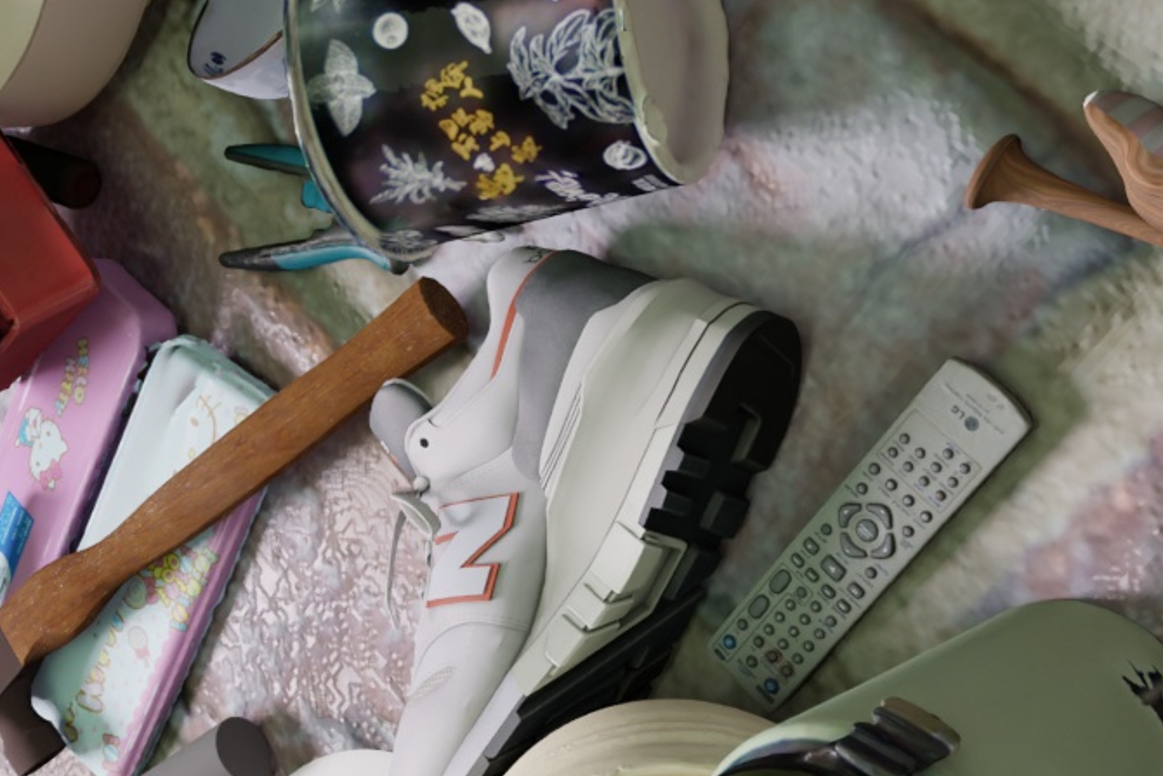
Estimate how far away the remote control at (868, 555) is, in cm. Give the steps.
Edges: (998, 384), (738, 683)
Real size parallel to the image plane ≈ 12.8 cm
Apparent size = √((998 - 738)² + (683 - 384)²) = 396 px
Focal length ≈ 1590 px
Depth = focal length · real size / apparent size = 1590 · 12.8 / 396 = 51.4 cm
